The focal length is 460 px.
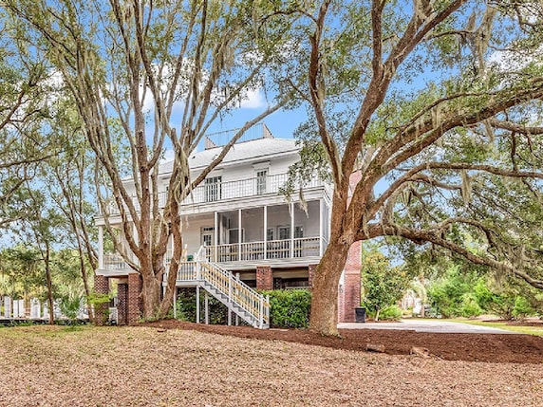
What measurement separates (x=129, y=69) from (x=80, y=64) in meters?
1.18

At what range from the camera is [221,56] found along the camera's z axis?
1027cm

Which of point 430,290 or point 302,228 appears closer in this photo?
point 302,228

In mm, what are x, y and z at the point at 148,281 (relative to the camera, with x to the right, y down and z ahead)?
(-3174, 2013, 11836)

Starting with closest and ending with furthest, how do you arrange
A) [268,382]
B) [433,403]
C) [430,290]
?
1. [433,403]
2. [268,382]
3. [430,290]

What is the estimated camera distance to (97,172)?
13616 millimetres

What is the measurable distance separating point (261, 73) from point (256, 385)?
324 inches

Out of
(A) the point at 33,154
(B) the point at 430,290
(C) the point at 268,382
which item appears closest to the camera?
(C) the point at 268,382

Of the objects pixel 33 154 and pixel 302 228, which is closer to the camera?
pixel 33 154

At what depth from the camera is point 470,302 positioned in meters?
27.4

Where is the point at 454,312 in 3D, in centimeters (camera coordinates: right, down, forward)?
(1176, 702, 2908)

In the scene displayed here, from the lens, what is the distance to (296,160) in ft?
64.5

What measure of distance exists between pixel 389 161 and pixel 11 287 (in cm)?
3105

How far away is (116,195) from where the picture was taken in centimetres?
1182

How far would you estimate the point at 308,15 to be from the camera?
8364 millimetres

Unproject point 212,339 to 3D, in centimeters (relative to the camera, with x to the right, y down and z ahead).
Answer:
(-110, 252, 847)

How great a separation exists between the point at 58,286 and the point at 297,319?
1998 centimetres

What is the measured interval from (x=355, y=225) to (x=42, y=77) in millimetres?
10163

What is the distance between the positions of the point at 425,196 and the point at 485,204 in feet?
5.24

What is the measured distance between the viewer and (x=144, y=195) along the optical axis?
38.0 feet

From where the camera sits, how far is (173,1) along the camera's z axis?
11699 mm

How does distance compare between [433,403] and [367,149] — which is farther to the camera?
[367,149]

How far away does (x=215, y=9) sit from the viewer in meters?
10.9
